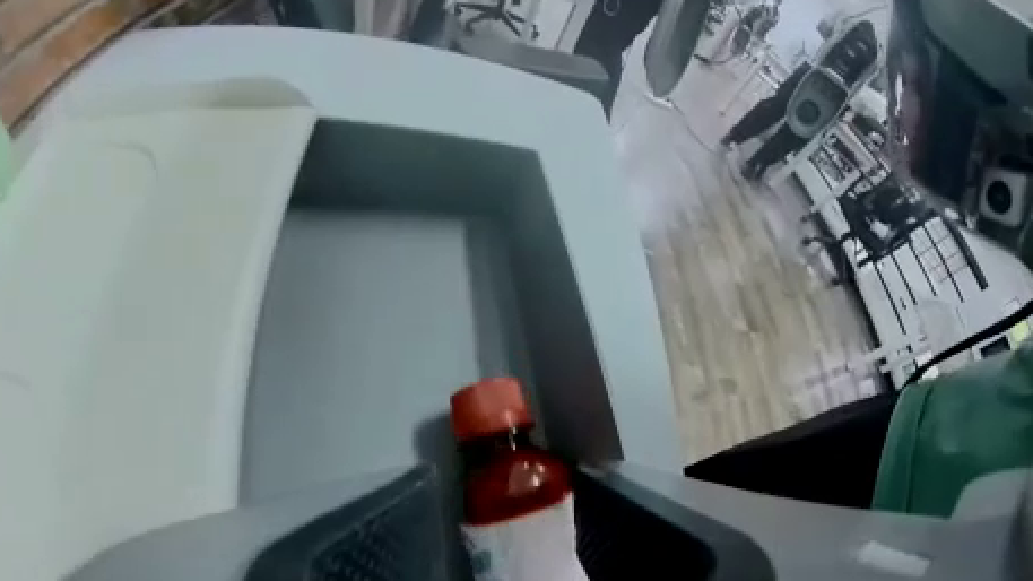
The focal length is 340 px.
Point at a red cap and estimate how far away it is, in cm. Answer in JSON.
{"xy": [487, 408], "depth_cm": 12.6}
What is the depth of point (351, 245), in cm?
17.3
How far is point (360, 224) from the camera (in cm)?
18.1
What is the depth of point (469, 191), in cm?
19.7
